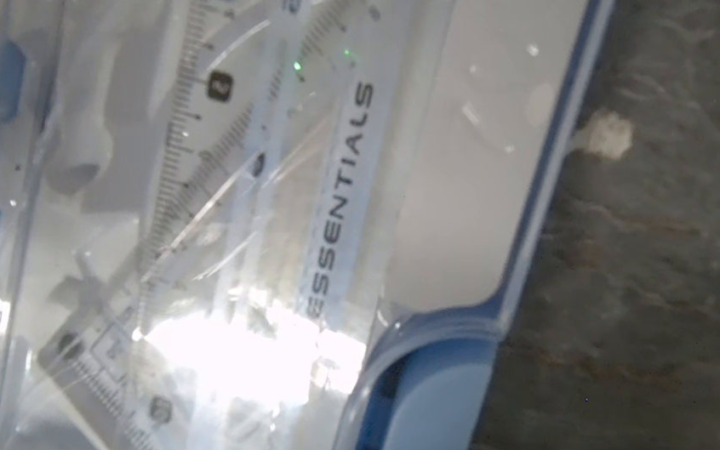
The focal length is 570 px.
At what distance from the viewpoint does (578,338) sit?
0.10m

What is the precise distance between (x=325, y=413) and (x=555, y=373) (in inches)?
1.67

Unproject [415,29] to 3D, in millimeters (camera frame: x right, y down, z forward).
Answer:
(8, -26, 81)

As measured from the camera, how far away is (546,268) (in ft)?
0.33

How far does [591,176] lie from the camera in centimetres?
9.7

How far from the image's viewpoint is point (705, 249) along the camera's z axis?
0.305 feet

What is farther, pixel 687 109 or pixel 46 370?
pixel 46 370

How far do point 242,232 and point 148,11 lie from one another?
0.121 feet

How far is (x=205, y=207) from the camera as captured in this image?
0.316ft

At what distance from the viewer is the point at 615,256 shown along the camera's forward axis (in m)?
0.10

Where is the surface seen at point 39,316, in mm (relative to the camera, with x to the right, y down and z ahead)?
(-60, 16, 112)

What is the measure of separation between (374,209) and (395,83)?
17 mm

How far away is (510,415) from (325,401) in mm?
37

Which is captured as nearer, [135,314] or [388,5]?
[388,5]

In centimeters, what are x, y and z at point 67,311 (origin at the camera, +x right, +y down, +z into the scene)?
(-5.4, 1.5, 11.0)

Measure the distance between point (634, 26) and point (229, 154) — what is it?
0.07 metres

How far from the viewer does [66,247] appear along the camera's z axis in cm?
10.9

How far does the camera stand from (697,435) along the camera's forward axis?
9.6 centimetres

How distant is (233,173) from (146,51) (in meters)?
0.02

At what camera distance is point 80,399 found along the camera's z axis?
11.1cm
